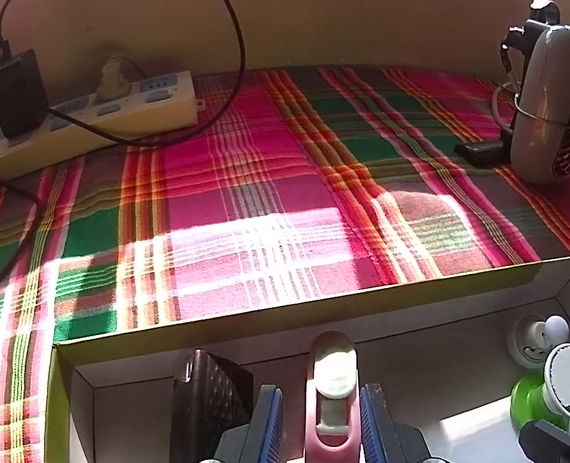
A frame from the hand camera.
Prompt: Find the real distance, not the image one, between the grey-white lid at <559, 392> and the pale insert at <332, 404>. (in centimeters) Tell me briefly.
Response: About 8.4 centimeters apart.

Prompt: Depth to the grey-white lid at <559, 392>, please. (in centimeters) Tell me briefly.
Response: The grey-white lid at <559, 392> sits about 10.0 centimeters away.

Prompt: Camera-to-pale insert at <332, 404> range in centimeters? Tell me briefly.
Response: The camera is 11.2 centimeters from the pale insert at <332, 404>.

Prompt: Depth estimate for the shallow white box at <380, 306>, please. (in centimeters) Tell me briefly.
Response: Roughly 13.5 centimeters from the viewpoint.

Prompt: Tell me the distance from the viewpoint to the grey fan heater at <562, 103>. (in centimeters) Tell me briefly.
Response: 19.9 centimeters from the camera.

Prompt: In terms of distance from the camera, does the spot at <396, 69> exceed the spot at <158, 59>? Reply YES or NO.
Response: YES

